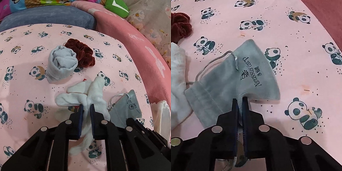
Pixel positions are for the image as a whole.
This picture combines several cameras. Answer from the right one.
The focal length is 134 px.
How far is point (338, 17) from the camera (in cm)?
24.4
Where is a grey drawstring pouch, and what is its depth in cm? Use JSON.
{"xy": [239, 73], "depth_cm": 13.6}
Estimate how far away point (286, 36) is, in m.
0.160
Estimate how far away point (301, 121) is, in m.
0.107
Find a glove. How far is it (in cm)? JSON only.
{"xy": [172, 81], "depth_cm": 13.7}
